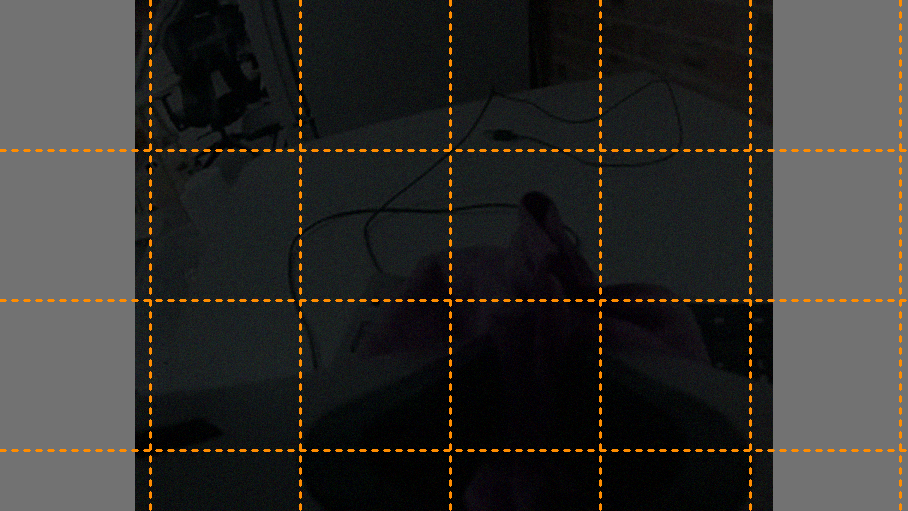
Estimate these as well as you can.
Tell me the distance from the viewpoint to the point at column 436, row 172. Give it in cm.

30 centimeters

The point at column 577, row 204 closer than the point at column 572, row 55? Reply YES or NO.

YES

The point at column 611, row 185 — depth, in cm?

24 centimeters

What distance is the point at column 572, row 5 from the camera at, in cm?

51 centimeters

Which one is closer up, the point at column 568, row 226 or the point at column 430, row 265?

The point at column 430, row 265

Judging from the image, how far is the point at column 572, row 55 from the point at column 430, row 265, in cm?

68 centimeters

